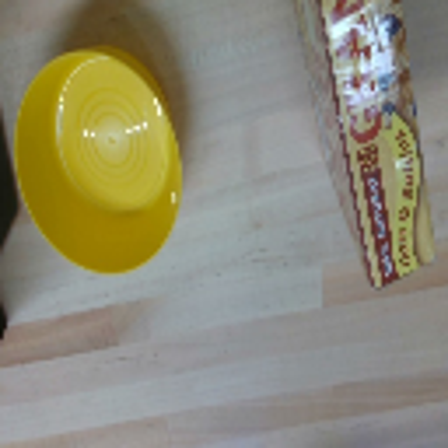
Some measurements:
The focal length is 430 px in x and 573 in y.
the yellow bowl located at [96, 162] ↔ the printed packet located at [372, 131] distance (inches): 8.7
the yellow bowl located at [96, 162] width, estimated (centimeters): 12.2
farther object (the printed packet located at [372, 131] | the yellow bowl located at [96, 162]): yellow bowl
